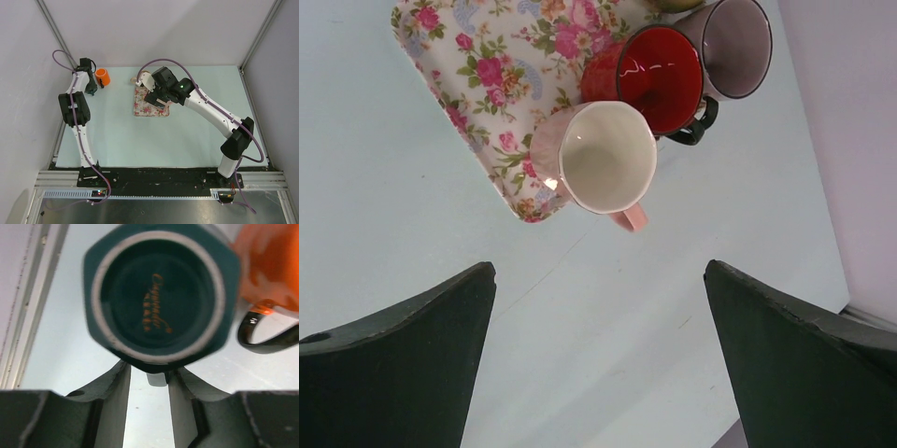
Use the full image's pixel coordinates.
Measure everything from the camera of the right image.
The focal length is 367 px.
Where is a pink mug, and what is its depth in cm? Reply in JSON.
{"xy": [603, 159], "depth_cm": 34.7}
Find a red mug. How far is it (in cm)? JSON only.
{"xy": [658, 79], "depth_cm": 36.3}
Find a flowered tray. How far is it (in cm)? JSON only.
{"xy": [458, 75], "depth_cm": 31.5}
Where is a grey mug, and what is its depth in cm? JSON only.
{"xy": [738, 46], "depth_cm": 35.6}
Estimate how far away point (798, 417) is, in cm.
8.1
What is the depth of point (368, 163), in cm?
30.2
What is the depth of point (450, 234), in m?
0.344
